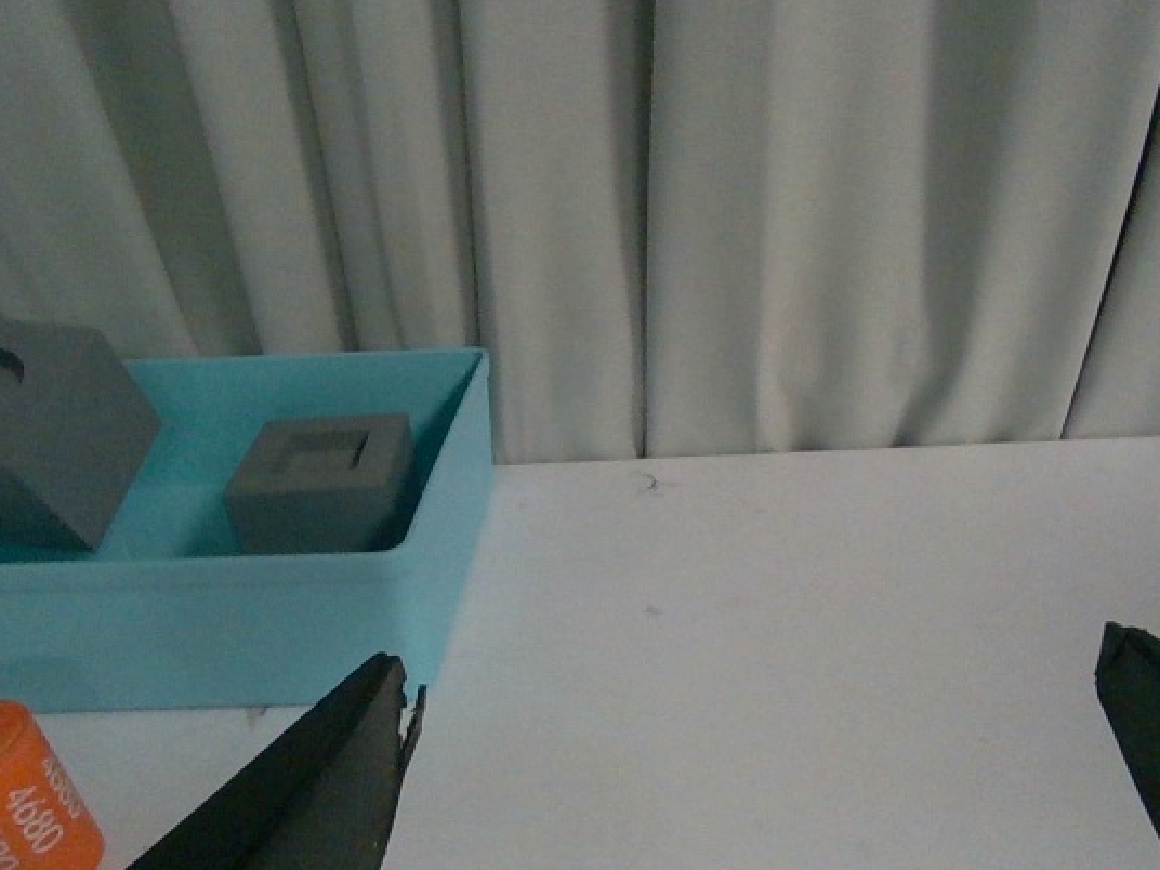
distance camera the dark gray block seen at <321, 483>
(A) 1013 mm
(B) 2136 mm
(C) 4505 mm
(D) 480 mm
(D) 480 mm

